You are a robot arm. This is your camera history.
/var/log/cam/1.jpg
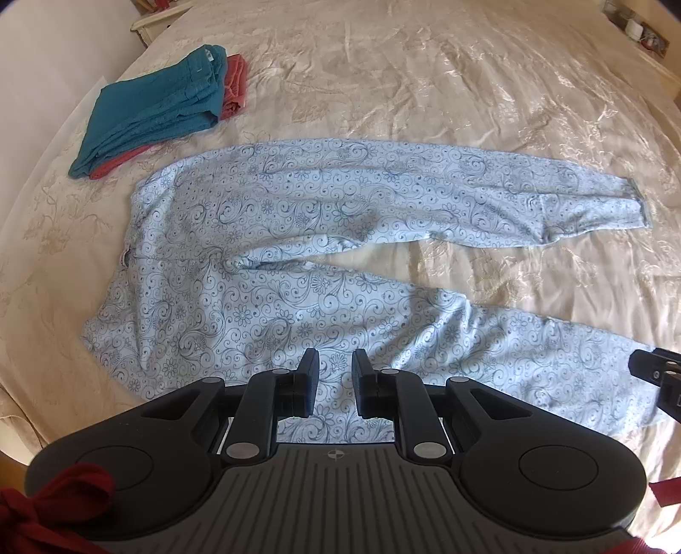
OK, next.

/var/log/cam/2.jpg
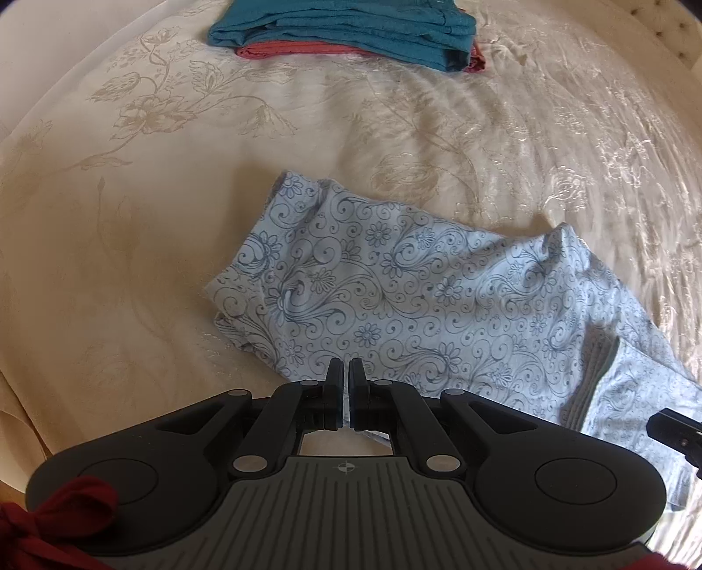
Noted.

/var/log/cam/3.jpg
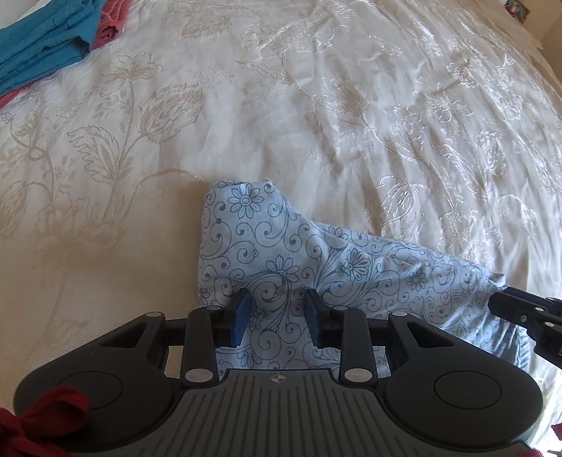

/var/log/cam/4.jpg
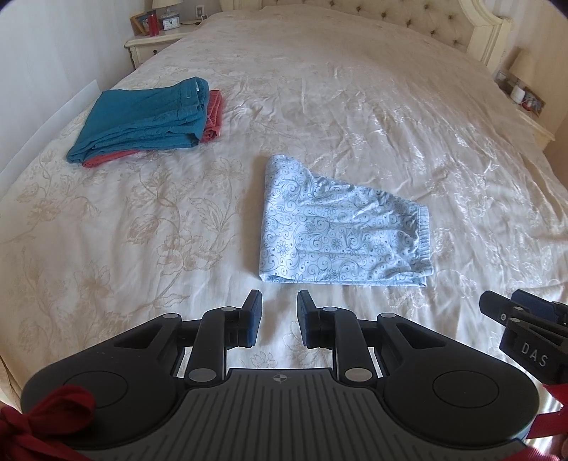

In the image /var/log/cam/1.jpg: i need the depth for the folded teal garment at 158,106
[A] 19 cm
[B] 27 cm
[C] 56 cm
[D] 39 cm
D

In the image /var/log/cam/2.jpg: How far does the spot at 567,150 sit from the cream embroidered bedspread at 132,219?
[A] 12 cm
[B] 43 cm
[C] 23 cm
B

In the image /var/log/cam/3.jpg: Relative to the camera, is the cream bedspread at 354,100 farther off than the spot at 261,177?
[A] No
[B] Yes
B

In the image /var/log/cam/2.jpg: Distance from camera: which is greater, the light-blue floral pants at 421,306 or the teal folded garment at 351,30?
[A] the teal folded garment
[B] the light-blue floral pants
A

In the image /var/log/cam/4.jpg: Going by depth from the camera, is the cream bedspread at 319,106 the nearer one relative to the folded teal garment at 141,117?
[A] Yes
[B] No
B

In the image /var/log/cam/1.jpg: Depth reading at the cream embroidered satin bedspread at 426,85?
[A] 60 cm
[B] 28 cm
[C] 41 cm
C

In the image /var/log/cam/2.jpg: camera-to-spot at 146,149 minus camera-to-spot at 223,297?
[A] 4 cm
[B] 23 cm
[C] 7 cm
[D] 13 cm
A

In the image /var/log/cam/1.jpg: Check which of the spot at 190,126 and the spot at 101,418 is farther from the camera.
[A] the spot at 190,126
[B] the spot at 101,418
A

